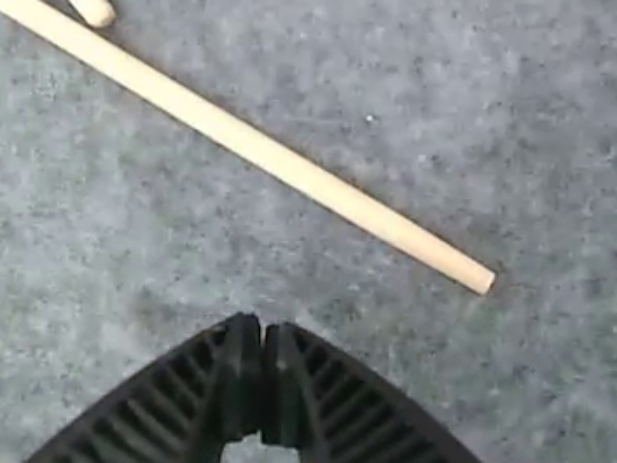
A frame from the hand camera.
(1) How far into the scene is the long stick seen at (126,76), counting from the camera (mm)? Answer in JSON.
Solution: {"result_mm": 148}
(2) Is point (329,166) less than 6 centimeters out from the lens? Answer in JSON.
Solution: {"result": false}
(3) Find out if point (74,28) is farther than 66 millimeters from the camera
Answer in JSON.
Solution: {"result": true}
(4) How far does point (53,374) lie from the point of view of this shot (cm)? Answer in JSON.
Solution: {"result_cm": 14.4}
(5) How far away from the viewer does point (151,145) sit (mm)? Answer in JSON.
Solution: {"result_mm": 149}
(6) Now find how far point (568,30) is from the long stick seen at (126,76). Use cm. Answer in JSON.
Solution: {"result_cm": 8.4}
